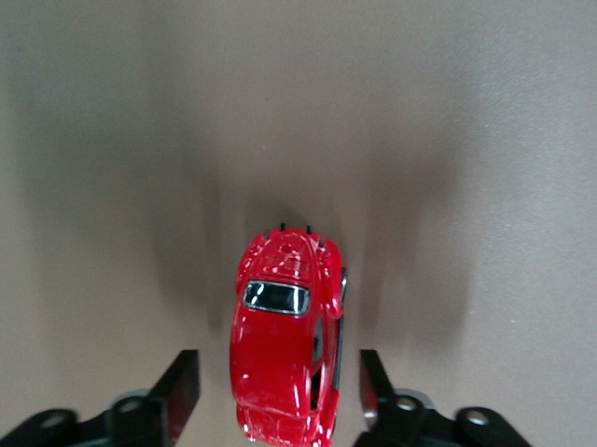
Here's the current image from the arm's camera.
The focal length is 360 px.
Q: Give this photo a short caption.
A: Toy car between gripper fingers
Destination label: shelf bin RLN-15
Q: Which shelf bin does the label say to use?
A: The label says to use shelf bin RLN-15.
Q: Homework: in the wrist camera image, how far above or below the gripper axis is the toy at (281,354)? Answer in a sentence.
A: In the wrist camera image, the vertical offset of the toy at (281,354) from the gripper's pointing line is 2.0 cm up.
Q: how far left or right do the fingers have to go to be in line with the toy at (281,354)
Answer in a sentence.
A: The off-center distance of the toy at (281,354) from the gripper centerline is 0.3 cm right.
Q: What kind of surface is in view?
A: A plain, smooth greyish-beige surface
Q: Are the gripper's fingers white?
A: No, they're black.
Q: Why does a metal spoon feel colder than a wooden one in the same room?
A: Metal conducts heat away from your hand faster than wood does.
